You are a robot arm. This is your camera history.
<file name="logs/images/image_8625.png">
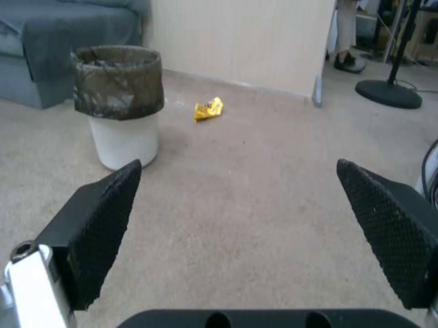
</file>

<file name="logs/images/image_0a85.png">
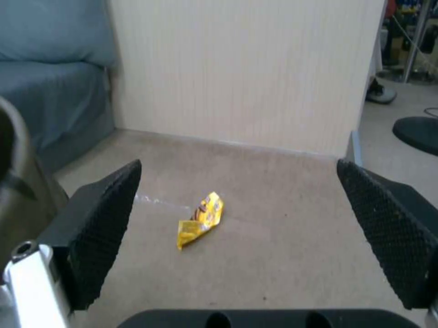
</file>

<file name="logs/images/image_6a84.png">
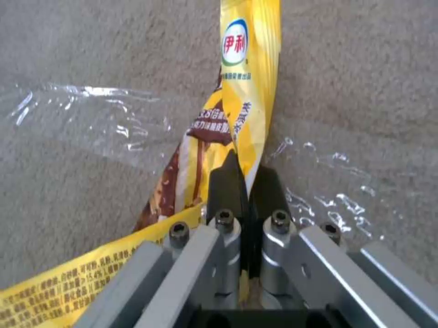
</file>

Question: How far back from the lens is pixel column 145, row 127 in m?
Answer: 0.151

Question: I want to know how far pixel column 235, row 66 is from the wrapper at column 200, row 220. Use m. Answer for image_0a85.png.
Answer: 0.568

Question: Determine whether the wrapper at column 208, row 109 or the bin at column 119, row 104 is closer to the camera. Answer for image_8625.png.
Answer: bin

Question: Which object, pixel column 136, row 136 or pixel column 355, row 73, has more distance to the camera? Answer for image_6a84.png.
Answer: pixel column 136, row 136

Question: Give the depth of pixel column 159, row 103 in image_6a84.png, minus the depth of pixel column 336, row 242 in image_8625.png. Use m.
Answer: -0.402

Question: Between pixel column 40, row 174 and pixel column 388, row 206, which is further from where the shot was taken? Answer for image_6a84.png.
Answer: pixel column 40, row 174

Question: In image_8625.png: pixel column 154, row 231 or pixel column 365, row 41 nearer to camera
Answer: pixel column 154, row 231

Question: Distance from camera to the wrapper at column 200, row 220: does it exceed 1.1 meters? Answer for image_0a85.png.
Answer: No

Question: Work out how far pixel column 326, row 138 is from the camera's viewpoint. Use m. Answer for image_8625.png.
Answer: 0.985

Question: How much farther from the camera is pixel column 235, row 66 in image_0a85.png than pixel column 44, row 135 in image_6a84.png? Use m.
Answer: 0.836

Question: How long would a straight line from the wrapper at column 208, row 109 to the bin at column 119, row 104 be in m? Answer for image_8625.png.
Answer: 0.554

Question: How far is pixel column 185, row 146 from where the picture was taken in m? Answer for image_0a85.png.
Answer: 1.118

